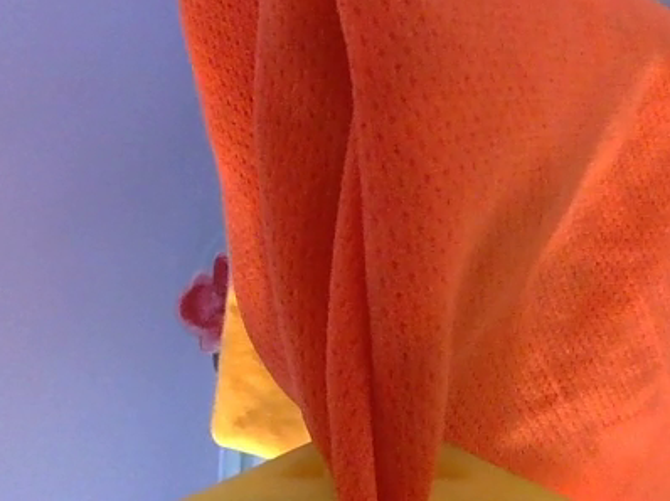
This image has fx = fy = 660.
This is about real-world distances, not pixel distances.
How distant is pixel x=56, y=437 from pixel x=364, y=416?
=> 323 mm
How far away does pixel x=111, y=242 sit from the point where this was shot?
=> 376 mm
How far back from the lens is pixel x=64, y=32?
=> 345 mm
